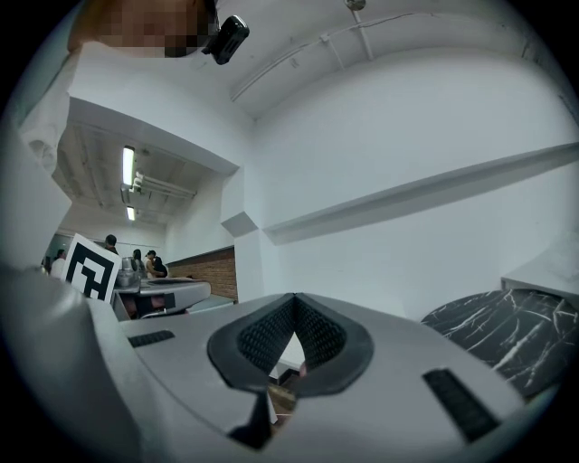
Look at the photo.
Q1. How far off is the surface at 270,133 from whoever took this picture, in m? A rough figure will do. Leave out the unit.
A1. 1.25

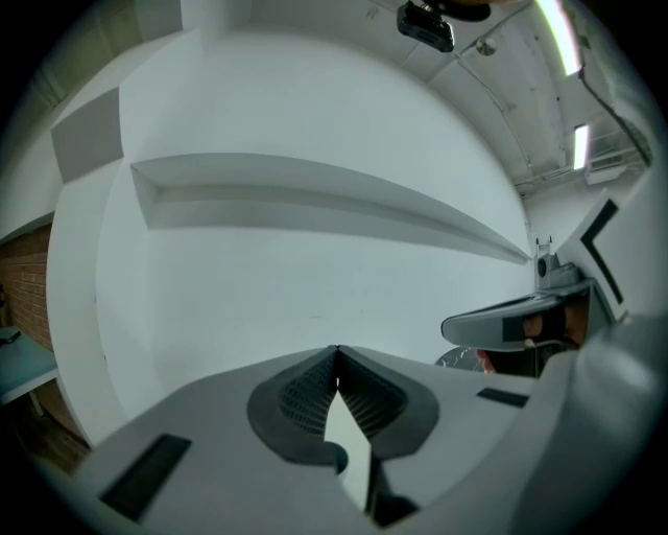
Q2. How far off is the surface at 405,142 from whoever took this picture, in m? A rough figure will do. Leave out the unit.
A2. 0.47

